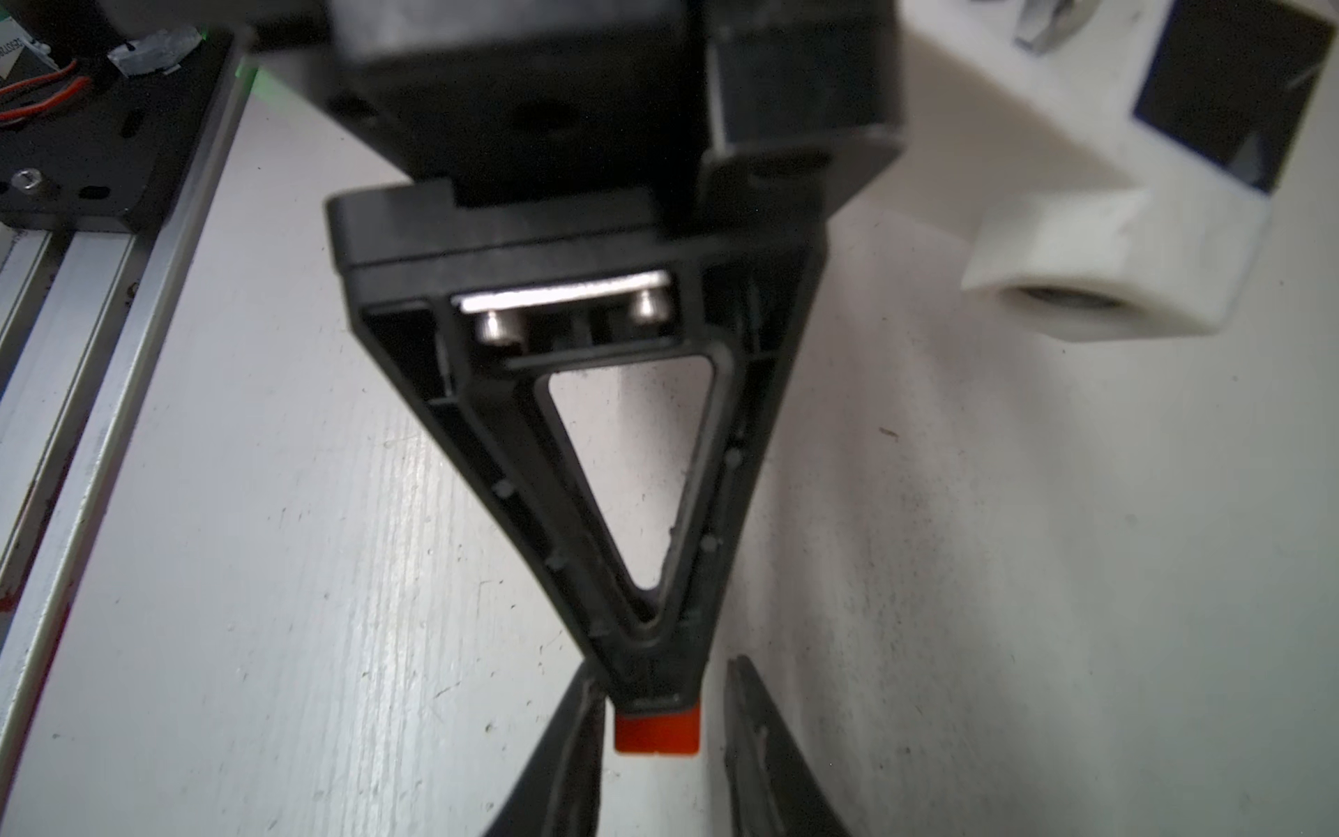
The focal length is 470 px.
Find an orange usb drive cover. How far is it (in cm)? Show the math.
Pixel: (653, 734)
Edge pixels: (614, 729), (699, 729)
Span in pixels = 699 - 614 = 85 px
Real span ~ 1.6 cm
Depth = focal length * real span / span in pixels = 470 * 1.6 / 85 = 8.8 cm
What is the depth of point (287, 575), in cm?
15.9
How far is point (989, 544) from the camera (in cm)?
18.6
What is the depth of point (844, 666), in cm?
16.6
